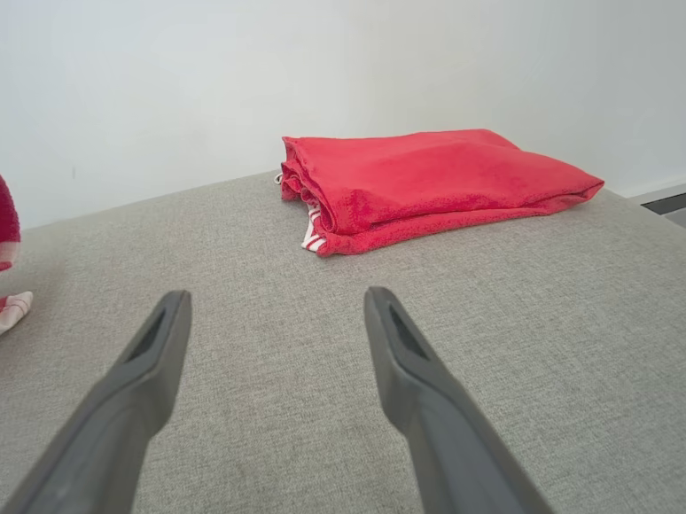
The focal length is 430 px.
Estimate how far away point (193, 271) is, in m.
0.297
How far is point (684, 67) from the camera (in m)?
0.672
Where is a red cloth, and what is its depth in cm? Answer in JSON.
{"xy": [388, 189], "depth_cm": 29.6}
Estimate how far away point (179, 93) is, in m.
0.565
